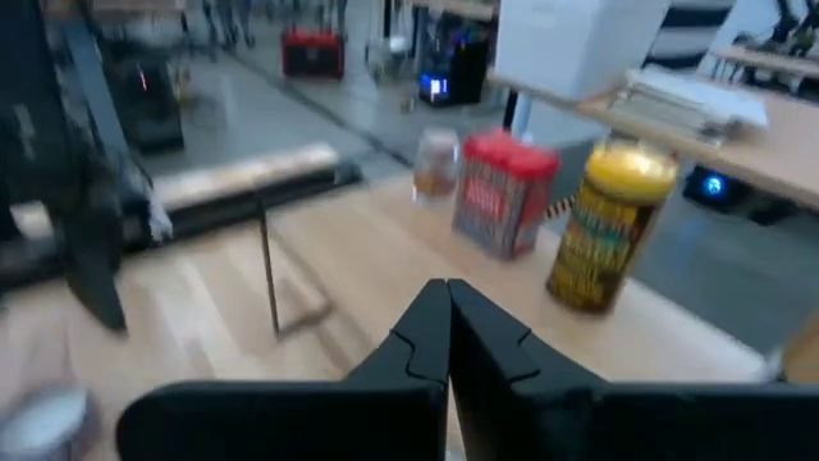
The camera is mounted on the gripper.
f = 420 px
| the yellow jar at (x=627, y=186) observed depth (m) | 0.230 |
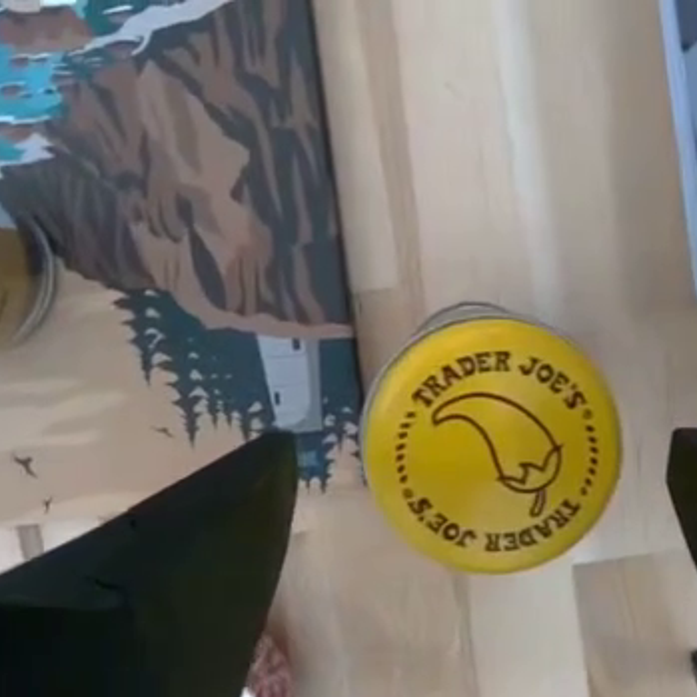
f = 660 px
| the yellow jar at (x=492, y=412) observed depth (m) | 0.122 |
